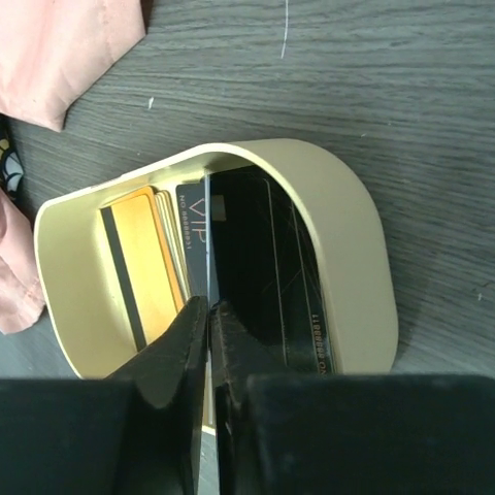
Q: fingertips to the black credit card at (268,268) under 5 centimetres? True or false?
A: true
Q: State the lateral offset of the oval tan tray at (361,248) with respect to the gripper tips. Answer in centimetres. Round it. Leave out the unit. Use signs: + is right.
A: 5
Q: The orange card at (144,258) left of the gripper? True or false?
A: true
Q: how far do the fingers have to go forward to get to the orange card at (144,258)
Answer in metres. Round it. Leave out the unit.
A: 0.06
